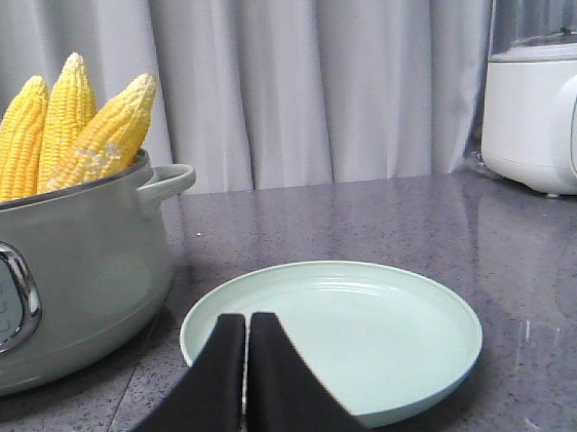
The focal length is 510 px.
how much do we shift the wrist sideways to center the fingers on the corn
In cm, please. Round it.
11cm left
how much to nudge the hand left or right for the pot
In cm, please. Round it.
11cm left
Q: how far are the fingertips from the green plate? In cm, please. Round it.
28cm
